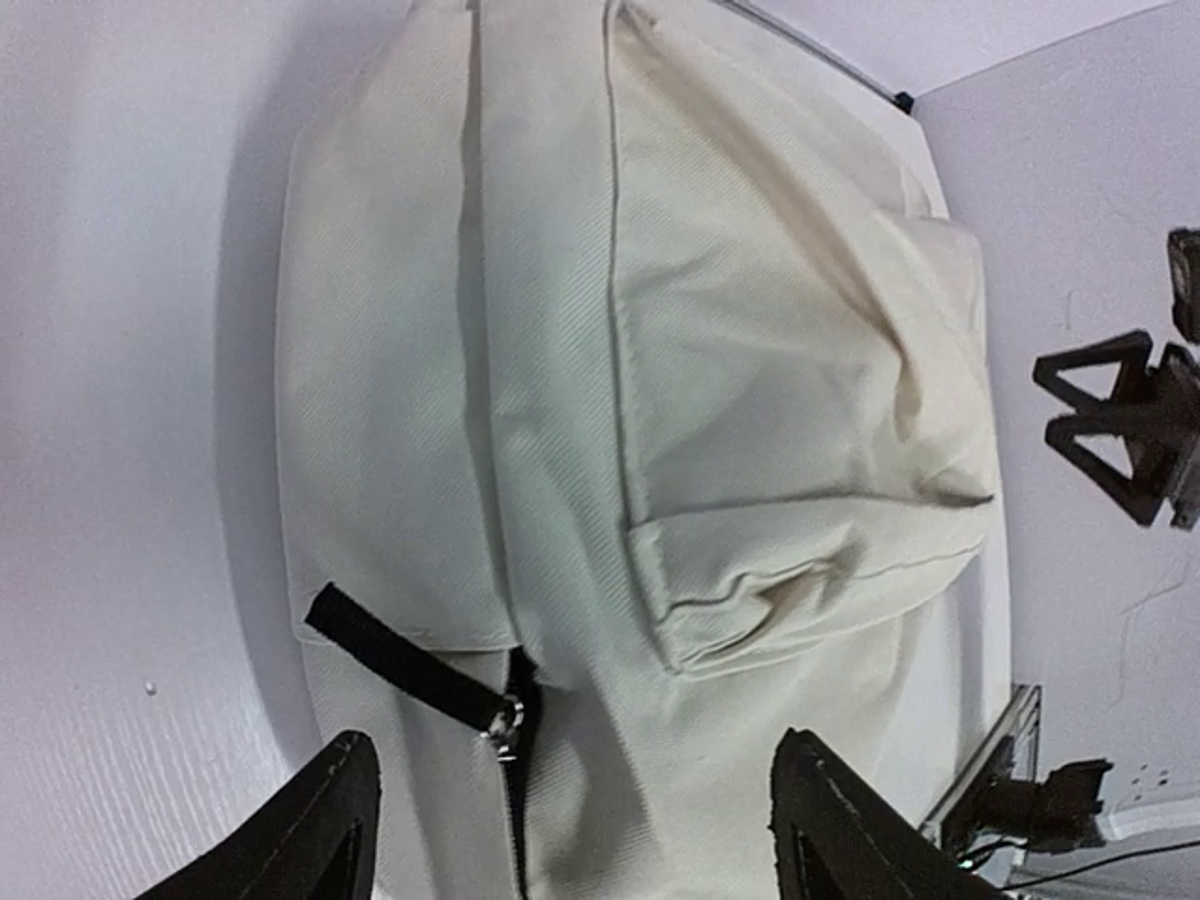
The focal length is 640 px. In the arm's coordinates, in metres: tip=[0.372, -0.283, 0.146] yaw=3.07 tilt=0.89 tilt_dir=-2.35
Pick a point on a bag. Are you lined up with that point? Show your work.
Bag: at (619, 375)
Spot straight below the gripper: (462, 711)
Error right in the picture ≈ 0.027 m
Error up in the picture ≈ 0.073 m
Picture right, in the arm's axes = (cos(yaw), sin(yaw)) = (cos(3.07), sin(3.07)) = (-0.997, 0.072)
Picture up, in the arm's axes = (-sin(yaw), cos(yaw)) = (-0.072, -0.997)
Move = error right × picture right + error up × picture up = 0.027 × (-0.997, 0.072) + 0.073 × (-0.072, -0.997) = (-0.032, -0.071) m
Target = tip + move = (0.372, -0.283) + (-0.032, -0.071) = (0.340, -0.354) m
Length of the move = √((-0.032)² + (-0.071)²) = 0.078 m
Lined up (within 0.02 m)? 0.078 ≥ 0.02, so no
